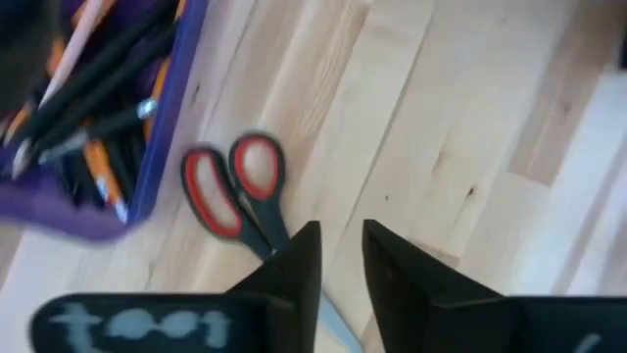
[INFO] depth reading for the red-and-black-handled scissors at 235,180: 9.1 inches.
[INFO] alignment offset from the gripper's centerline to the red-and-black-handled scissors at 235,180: Left 2.7 inches; down 0.9 inches.
